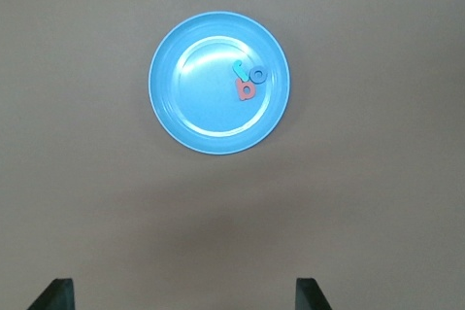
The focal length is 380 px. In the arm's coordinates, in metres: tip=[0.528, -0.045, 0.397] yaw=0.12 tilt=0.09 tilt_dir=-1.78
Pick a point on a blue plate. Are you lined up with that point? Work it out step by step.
Blue plate: at (218, 76)
Going straight down, the gripper lands at: (210, 139)
Gap right in the image ≈ 0.013 m
Gap up in the image ≈ 0.090 m
Image right, in the arm's axes = (cos(yaw), sin(yaw)) = (cos(0.12), sin(0.12)) = (0.993, 0.120)
Image up, in the arm's axes = (-sin(yaw), cos(yaw)) = (-0.120, 0.993)
Move = gap right × image right + gap up × image up = 0.013 × (0.993, 0.120) + 0.090 × (-0.120, 0.993) = (0.002, 0.091) m
Goal = tip + move = (0.528, -0.045) + (0.002, 0.091) = (0.530, 0.046) m
Length of the move = √(0.002² + 0.091²) = 0.091 m
Lined up (within 0.02 m)? 0.091 ≥ 0.02, so no
